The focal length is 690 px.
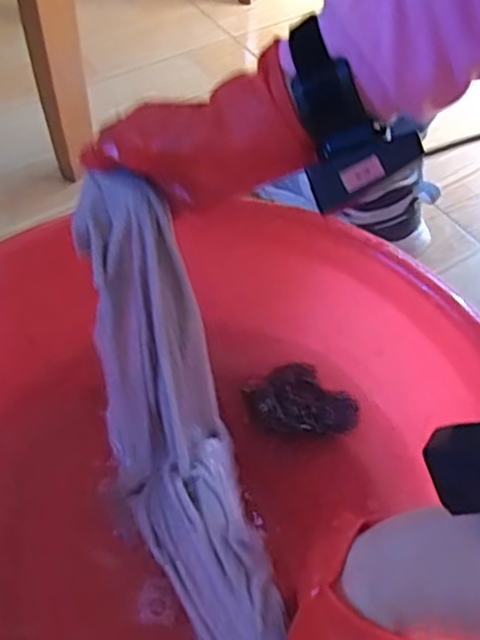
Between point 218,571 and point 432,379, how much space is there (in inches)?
8.34

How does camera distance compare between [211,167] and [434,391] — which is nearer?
[211,167]

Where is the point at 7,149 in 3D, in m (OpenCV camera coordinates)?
(-0.283, -0.208, 0.834)

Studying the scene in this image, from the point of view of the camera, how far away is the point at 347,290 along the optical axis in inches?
22.17

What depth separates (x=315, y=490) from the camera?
56.2 cm

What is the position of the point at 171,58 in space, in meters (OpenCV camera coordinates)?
(-0.099, -0.376, 0.971)

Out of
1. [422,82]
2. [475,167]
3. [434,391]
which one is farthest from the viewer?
[475,167]

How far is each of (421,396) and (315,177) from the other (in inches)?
8.46

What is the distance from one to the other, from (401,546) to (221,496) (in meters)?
0.187

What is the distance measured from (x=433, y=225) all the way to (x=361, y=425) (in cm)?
29.2

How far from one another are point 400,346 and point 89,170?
271 mm

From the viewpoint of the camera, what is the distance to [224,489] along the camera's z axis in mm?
497

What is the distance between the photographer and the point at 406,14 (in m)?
0.342

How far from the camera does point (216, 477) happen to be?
19.87 inches

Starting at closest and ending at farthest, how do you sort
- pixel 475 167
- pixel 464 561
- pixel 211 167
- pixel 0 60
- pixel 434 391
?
pixel 464 561 → pixel 211 167 → pixel 434 391 → pixel 475 167 → pixel 0 60

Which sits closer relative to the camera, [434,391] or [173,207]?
[173,207]

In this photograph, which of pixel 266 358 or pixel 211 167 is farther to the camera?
pixel 266 358

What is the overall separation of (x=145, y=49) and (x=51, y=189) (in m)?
0.299

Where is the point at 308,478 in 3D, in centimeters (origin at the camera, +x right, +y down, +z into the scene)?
(5.6, 12.7, 56.6)

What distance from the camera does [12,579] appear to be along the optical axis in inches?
19.95

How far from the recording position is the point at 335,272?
562 mm

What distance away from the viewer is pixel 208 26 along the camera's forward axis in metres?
1.023

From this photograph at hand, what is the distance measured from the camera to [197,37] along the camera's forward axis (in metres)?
1.001
